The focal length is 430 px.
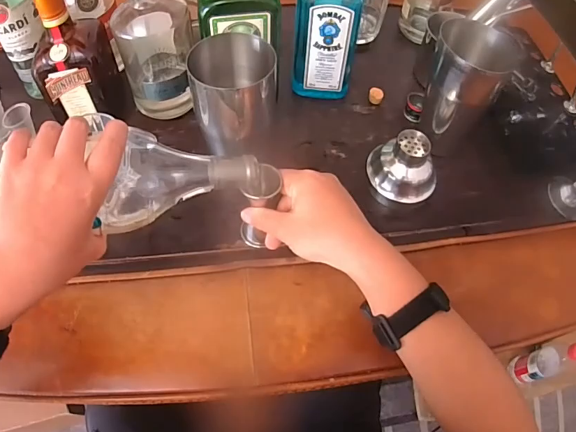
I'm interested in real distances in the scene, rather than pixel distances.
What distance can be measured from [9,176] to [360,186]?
1.251 ft

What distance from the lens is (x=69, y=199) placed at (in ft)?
0.84

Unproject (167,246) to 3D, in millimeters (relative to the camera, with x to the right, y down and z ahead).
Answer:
(-129, 32, 450)

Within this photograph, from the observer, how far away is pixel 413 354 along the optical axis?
0.33 m

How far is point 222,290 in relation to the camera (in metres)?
0.42

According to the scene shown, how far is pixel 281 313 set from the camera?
0.42m

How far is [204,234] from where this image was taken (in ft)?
1.52

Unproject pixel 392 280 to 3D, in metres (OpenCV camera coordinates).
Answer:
(0.086, 0.053, 0.344)

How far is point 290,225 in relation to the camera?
1.217ft

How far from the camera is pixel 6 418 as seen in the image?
2.294 feet

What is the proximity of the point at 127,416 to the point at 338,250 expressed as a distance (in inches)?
15.10

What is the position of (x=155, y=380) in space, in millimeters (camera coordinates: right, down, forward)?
(-126, 160, 381)

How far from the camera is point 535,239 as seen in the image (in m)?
0.48

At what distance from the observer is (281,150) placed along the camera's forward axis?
529 mm
